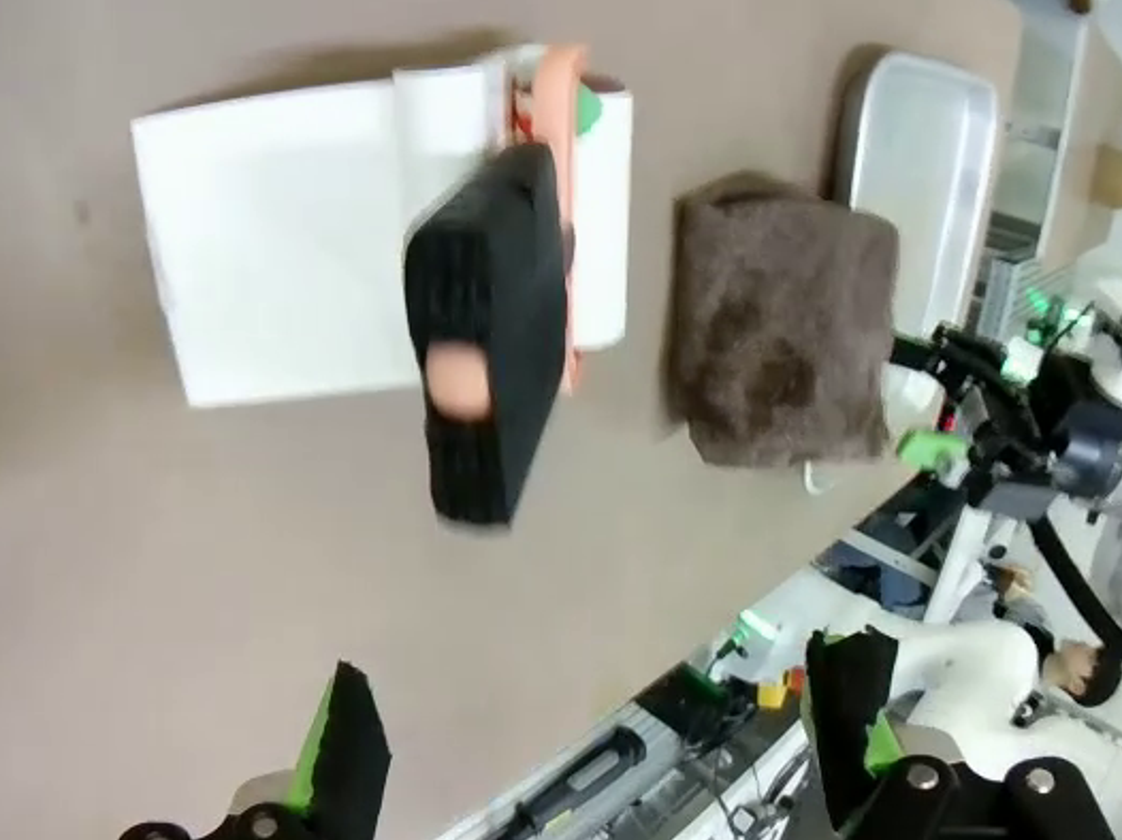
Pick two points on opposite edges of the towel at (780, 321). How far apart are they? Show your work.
True size ≈ 12.4 cm
Edges: (674, 316), (890, 327)
Apparent size = √((890 − 674)² + (327 − 316)²) = 216 px
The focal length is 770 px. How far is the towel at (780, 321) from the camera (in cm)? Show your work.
Distance from the camera = focal length × true size ÷ apparent size = 770 × 12.4 ÷ 216 = 44.2 cm
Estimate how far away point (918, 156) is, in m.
0.584
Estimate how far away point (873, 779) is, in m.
0.108
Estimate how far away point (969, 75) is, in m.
0.551
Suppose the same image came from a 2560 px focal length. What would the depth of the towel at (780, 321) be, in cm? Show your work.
Distance from the camera = focal length × true size ÷ apparent size = 2560 × 12.4 ÷ 216 = 147.0 cm
